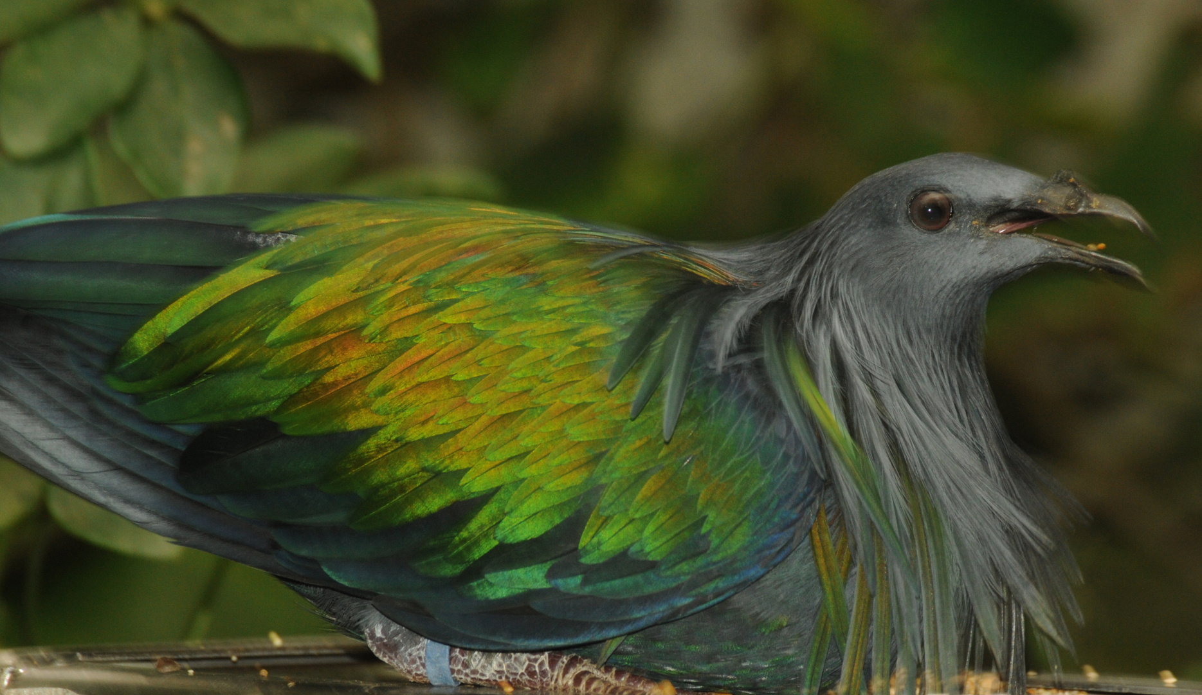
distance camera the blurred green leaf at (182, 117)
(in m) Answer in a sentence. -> Relative to the camera, the blurred green leaf at (182, 117) sits at a depth of 0.46 metres.
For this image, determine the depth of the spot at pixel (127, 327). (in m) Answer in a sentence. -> In camera coordinates, the spot at pixel (127, 327) has a depth of 0.38 metres.
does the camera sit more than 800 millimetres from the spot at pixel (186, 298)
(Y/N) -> N
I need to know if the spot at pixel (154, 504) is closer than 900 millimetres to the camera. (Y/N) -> Y
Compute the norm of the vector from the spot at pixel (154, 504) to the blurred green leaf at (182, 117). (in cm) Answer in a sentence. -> The straight-line distance between the spot at pixel (154, 504) and the blurred green leaf at (182, 117) is 13 centimetres.
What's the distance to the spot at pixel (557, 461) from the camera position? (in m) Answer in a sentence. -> In this image, the depth of the spot at pixel (557, 461) is roughly 0.35 metres.
